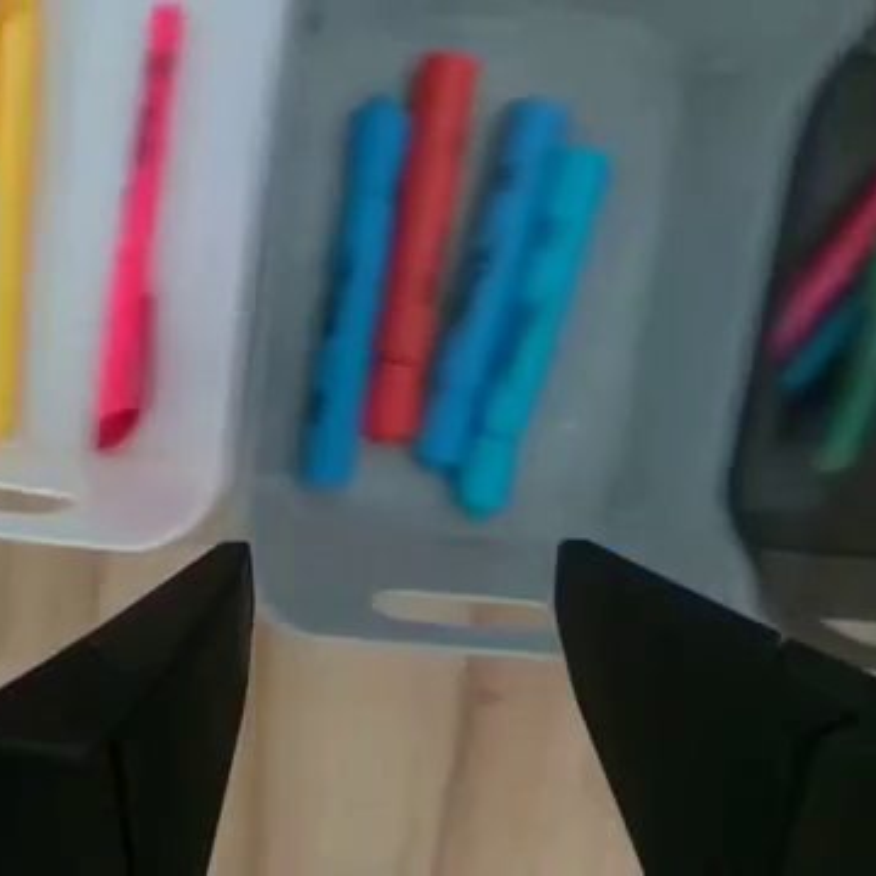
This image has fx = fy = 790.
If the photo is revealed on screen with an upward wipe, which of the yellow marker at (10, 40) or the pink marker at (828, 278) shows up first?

the pink marker

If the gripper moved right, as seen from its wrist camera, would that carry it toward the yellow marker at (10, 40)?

no

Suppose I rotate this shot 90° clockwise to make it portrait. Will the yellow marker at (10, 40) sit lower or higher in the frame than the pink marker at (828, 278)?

higher

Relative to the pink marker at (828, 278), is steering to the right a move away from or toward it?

toward

